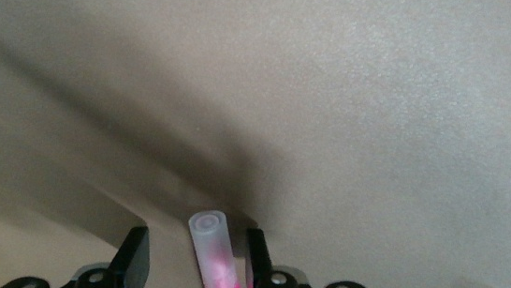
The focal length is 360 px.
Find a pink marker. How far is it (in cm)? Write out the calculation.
Pixel: (209, 228)
Edges: (203, 282), (235, 275)
Apparent span = √((235 − 203)² + (282 − 275)²) = 33 px
Real span ≈ 1.4 cm
Depth = focal length × real span / apparent span = 360 × 1.4 / 33 = 15.3 cm
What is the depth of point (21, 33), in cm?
12.3
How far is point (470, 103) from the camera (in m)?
0.130
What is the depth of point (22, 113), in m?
0.134
